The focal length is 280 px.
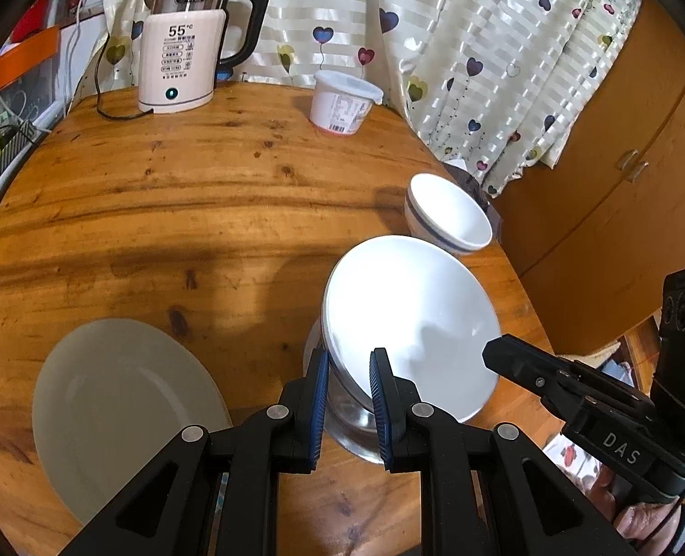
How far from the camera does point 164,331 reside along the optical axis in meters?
0.180

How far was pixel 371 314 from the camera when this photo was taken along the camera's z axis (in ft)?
0.551

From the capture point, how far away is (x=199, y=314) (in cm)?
19.8

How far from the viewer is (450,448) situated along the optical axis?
60 mm

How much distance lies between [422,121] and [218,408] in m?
0.822

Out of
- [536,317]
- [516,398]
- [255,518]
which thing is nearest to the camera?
[255,518]

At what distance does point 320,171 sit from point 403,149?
0.223m

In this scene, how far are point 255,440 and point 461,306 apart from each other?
0.497 feet

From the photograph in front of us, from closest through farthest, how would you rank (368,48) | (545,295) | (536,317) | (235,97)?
(536,317), (235,97), (368,48), (545,295)

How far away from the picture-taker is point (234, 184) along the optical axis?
28.6 cm

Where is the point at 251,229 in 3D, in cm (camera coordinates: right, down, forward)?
(-8.8, -4.7, 26.0)

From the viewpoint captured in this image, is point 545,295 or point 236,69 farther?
point 545,295

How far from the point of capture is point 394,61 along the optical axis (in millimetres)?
480

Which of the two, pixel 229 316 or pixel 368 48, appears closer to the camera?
pixel 229 316

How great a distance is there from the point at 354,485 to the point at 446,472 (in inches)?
5.97

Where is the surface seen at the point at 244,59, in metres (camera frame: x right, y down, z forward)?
(-0.173, -0.385, 0.360)

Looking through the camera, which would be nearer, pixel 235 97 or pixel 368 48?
pixel 235 97

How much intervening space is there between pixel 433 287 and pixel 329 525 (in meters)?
0.185

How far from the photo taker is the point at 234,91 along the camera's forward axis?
435 mm

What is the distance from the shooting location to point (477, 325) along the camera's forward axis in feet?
0.538

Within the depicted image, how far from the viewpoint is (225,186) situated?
28.1 centimetres

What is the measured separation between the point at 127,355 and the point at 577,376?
283 millimetres

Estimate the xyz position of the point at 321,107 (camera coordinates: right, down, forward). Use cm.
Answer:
(-3.4, -27.5, 39.3)
